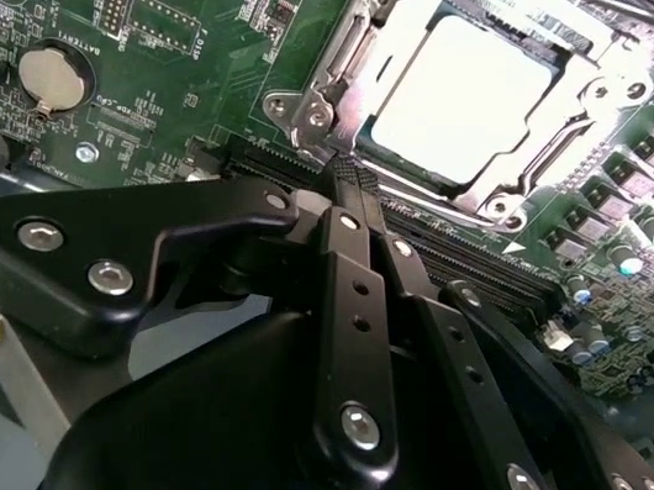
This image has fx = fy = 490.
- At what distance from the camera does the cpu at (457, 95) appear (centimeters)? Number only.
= 14.3
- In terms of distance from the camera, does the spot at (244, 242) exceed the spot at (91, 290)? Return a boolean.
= true
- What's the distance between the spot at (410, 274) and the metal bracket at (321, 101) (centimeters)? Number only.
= 6.3
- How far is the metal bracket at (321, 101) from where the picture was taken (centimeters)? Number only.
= 14.7
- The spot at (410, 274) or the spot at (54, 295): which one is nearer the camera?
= spot at (54, 295)
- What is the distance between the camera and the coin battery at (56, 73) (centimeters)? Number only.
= 14.2
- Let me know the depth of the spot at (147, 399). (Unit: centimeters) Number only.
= 6.2
